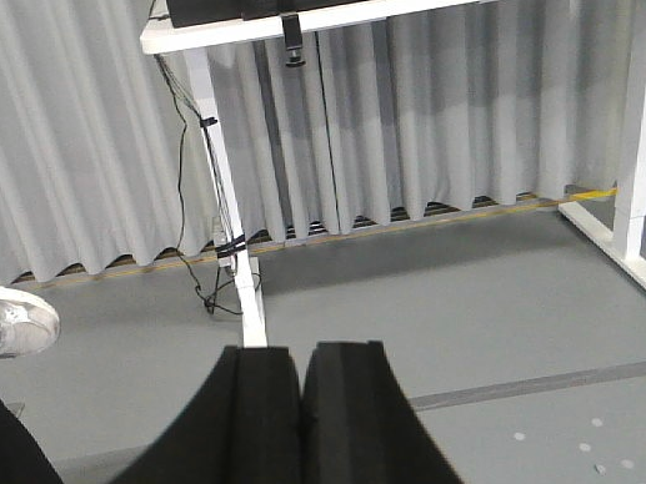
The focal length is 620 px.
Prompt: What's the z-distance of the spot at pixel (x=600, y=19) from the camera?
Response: Approximately 186.2 cm

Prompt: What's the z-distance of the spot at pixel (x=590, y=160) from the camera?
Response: Approximately 208.1 cm

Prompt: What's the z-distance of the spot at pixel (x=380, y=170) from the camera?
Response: Approximately 196.1 cm

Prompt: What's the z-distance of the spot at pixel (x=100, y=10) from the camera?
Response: Approximately 169.9 cm

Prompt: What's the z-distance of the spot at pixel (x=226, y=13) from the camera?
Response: Approximately 108.2 cm

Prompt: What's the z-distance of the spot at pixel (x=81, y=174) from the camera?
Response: Approximately 189.3 cm

